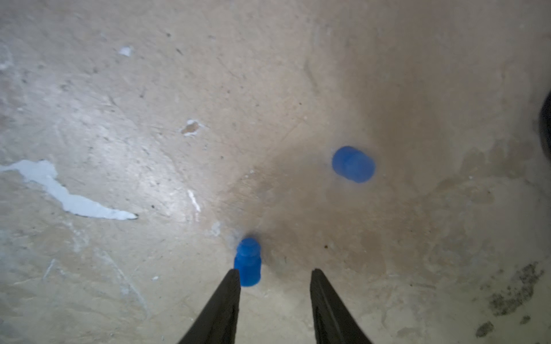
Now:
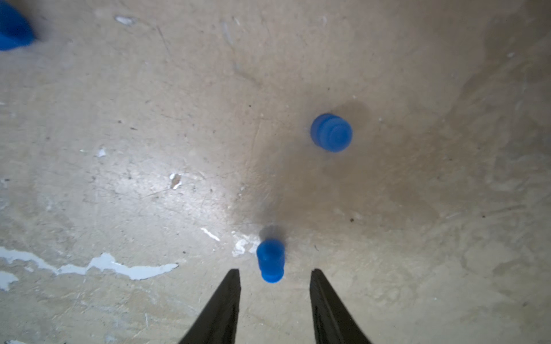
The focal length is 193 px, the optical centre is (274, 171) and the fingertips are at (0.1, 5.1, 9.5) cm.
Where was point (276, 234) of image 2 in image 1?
[258, 231]
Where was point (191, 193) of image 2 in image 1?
[199, 150]
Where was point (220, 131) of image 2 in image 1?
[262, 108]
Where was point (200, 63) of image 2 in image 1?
[280, 40]
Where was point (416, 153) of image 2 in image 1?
[394, 214]
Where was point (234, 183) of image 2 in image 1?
[248, 163]
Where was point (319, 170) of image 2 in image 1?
[323, 190]
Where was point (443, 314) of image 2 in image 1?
out of view
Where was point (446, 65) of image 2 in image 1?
[437, 161]
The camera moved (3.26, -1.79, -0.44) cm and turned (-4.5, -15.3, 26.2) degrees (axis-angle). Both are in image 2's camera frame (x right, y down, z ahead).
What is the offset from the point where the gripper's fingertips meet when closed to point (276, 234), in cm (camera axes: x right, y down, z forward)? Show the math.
In image 1: (258, 231)
Lens distortion: small
Corrected for the turn = (258, 231) rotated by (4.5, 15.3, -26.2) degrees = (333, 206)
Disparity in x = 333 - 276 = 57 px
Pixels from centre = 333 - 274 = 59 px
Depth = (focal length * move right - pixels from centre * move ahead) / disparity = (193 * 3.26 - 59 * (-0.44)) / 57 = (629.18 - (-25.96)) / 57 = 655.14 / 57 = 11.5 cm
Right of the camera ~ 0.1 cm
Down from the camera ~ 3.5 cm
From the fingertips = (right, down, depth) - fingertips = (0.1, 3.5, 11.5) - (0.1, 5.1, 9.5) = (0.0, -1.6, 2.0) cm
Between the fingers? no
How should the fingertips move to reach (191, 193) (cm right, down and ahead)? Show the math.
In image 1: (199, 150)
Lens distortion: small
Corrected for the turn = (199, 150) rotated by (4.5, 15.3, -26.2) degrees = (247, 159)
Disparity in x = 247 - 191 = 56 px
Pixels from centre = 247 - 274 = -27 px
Depth = (focal length * move right - pixels from centre * move ahead) / disparity = (193 * 3.26 - (-27) * (-0.44)) / 56 = (629.18 - 11.88) / 56 = 617.3 / 56 = 11.0 cm
Right of the camera = (x - centre x) * depth / focal length = (191 - 274) * 11.0 / 193 = -4.7 cm
Down from the camera = (y - centre y) * depth / focal length = (193 - 171) * 11.0 / 193 = 1.3 cm
From the fingertips = (right, down, depth) - fingertips = (-4.7, 1.3, 11.0) - (0.1, 5.1, 9.5) = (-4.8, -3.8, 1.5) cm
Between the fingers? no
